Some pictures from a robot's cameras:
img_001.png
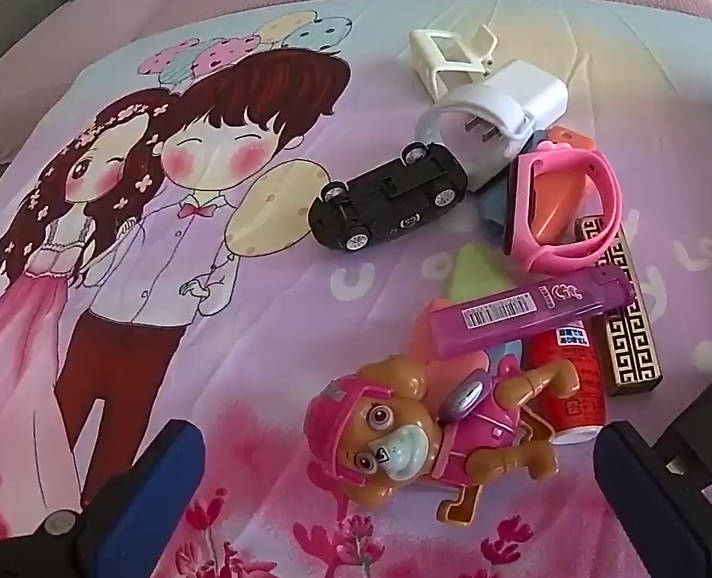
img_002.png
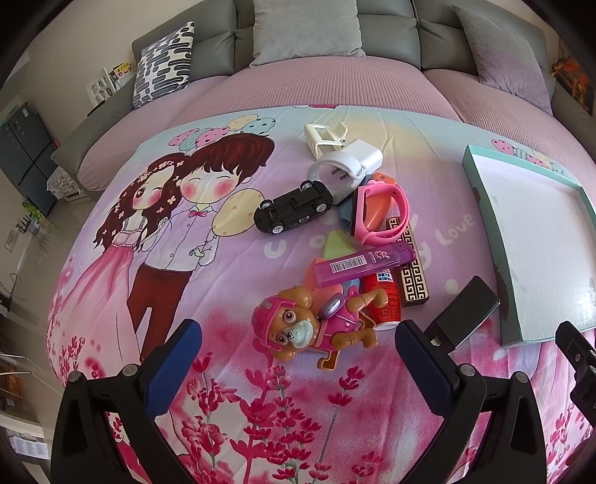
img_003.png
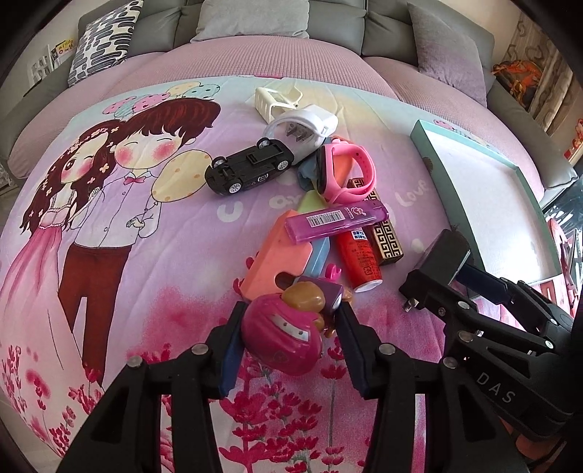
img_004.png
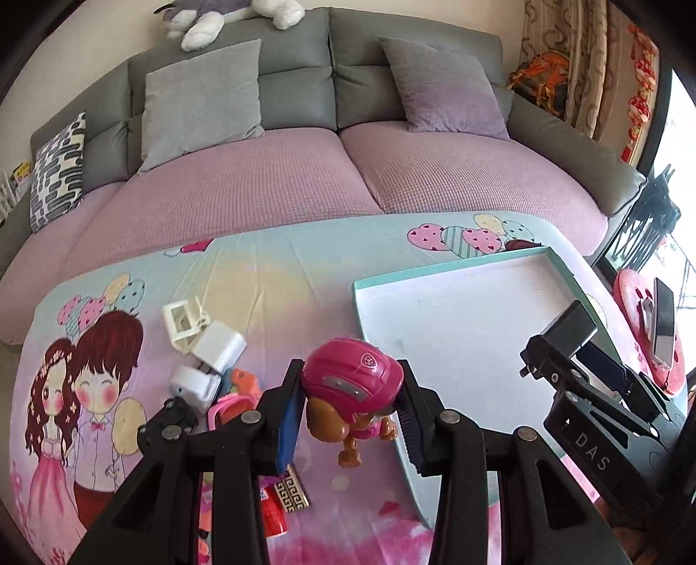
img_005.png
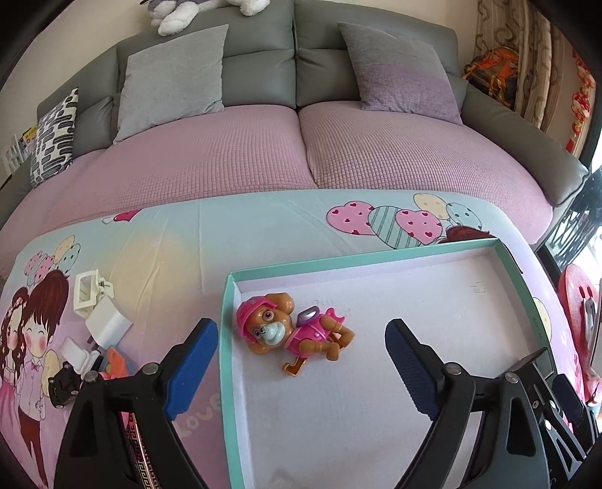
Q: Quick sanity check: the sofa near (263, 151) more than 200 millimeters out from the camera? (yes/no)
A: yes
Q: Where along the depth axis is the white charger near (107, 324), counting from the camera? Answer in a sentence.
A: The camera sees the white charger near (107, 324) at a depth of 155 millimeters.
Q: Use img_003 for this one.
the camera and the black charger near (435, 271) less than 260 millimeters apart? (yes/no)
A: yes
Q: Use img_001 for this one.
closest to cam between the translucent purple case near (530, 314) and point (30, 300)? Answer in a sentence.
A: Looking at the translucent purple case near (530, 314) and point (30, 300), the camera sits closer to the translucent purple case near (530, 314).
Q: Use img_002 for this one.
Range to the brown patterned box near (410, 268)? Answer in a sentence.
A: The camera sees the brown patterned box near (410, 268) at a depth of 168 millimeters.
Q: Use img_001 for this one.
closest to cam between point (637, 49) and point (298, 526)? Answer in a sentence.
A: Point (637, 49) and point (298, 526) differ in depth, and the closer of them is point (298, 526).
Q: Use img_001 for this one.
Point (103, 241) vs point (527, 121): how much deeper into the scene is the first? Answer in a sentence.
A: The extra depth of point (103, 241) over point (527, 121) is 85 millimeters.
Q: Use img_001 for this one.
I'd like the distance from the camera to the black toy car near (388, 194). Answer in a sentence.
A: From the lens, the black toy car near (388, 194) is about 207 millimeters away.
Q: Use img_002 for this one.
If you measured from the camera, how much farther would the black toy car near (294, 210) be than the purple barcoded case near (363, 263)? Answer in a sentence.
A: The distance from the camera to the black toy car near (294, 210) exceeds that to the purple barcoded case near (363, 263) by 44 millimeters.
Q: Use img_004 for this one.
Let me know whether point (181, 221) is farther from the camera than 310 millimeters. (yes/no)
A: yes
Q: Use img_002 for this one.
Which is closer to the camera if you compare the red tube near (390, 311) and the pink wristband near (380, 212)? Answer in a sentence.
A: Looking at the red tube near (390, 311) and the pink wristband near (380, 212), the camera sits closer to the red tube.
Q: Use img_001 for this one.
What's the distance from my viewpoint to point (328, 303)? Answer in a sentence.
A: Point (328, 303) appears at a camera distance of 211 millimeters.
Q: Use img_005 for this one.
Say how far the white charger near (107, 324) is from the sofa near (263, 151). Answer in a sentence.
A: Going straight from the white charger near (107, 324) to the sofa near (263, 151) covers 377 millimeters.
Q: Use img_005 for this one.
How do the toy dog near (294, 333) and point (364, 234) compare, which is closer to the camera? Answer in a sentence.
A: Comparing the toy dog near (294, 333) with point (364, 234), the nearer to the camera is the toy dog near (294, 333).
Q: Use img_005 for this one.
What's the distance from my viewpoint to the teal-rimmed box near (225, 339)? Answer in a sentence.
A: The camera sees the teal-rimmed box near (225, 339) at a depth of 151 millimeters.
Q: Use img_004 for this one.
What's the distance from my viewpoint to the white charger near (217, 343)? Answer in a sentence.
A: Measured from the camera, the white charger near (217, 343) is 229 millimeters away.
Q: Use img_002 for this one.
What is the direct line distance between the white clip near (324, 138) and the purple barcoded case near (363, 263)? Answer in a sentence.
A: Measured point to point, the white clip near (324, 138) and the purple barcoded case near (363, 263) are 170 millimeters apart.
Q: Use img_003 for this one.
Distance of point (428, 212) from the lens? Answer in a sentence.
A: The distance from the camera to point (428, 212) is 196 millimeters.
